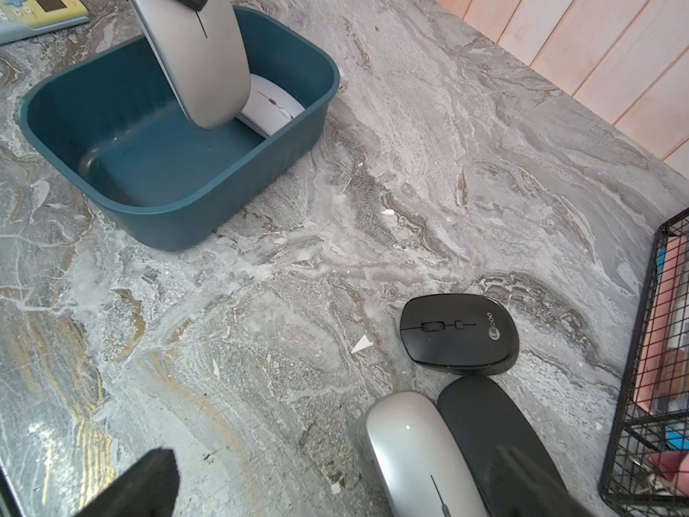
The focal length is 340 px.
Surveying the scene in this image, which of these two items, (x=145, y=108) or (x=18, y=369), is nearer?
(x=18, y=369)

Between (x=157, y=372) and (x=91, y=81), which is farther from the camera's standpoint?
(x=91, y=81)

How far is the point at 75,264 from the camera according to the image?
0.868 feet

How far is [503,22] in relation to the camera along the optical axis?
55.0cm

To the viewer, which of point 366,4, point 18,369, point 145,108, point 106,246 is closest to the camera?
point 18,369

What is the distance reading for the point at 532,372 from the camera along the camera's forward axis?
288mm

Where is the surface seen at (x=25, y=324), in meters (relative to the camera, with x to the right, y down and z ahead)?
(-0.226, 0.044, 0.237)

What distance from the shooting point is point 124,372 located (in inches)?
9.18

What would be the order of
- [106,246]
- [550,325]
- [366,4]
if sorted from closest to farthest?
[106,246]
[550,325]
[366,4]

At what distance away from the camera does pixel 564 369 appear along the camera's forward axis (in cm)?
29.5

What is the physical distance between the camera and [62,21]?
39.2cm

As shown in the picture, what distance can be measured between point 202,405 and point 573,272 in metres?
0.356

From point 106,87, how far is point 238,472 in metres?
0.312

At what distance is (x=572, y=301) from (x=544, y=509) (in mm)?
312

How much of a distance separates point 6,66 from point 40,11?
0.081 metres

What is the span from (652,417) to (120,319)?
394 mm

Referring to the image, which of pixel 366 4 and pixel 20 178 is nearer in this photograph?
pixel 20 178

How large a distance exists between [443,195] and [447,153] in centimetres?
6.3

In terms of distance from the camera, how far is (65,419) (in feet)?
0.701

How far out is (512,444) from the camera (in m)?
0.236

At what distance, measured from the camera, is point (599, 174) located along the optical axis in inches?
17.07

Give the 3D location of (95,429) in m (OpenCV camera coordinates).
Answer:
(-0.160, 0.103, 0.214)

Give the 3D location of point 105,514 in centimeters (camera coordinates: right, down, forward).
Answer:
(-4.8, 4.8, 6.6)
